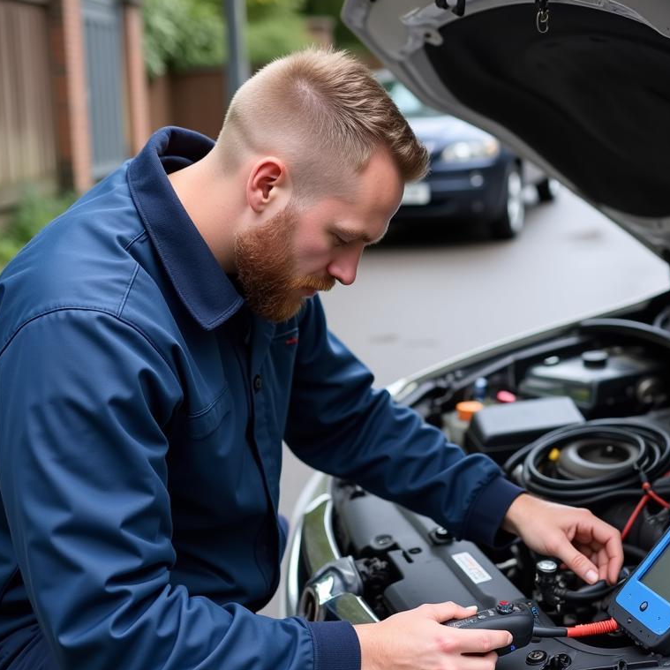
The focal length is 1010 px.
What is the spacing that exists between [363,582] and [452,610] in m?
0.41

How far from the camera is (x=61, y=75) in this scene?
10725 mm

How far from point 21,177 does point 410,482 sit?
28.0 feet

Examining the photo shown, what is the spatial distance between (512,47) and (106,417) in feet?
4.41

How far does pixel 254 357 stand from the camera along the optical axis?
204 cm

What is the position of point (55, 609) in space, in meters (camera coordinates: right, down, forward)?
(-0.42, 0.41, 1.53)

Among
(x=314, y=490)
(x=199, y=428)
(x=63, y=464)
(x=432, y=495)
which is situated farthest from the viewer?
(x=314, y=490)

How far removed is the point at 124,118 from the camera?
13.0 metres

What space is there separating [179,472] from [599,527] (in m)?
0.87

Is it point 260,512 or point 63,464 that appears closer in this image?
point 63,464

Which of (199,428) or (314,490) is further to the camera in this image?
(314,490)

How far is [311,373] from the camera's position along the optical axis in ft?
8.03

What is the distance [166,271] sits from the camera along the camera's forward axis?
1.84 m

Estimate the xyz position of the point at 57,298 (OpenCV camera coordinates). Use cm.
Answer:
(-45, -6, 165)

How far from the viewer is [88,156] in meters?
11.3

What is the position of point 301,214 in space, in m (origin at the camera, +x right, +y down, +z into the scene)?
(-0.06, -0.22, 1.88)

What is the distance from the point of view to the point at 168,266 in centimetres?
184

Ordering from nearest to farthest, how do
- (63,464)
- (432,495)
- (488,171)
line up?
(63,464)
(432,495)
(488,171)

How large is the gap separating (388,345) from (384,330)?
41 centimetres

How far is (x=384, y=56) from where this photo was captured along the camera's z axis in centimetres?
262

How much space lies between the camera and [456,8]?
2.13m

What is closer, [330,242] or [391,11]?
[330,242]

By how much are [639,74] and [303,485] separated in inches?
96.7
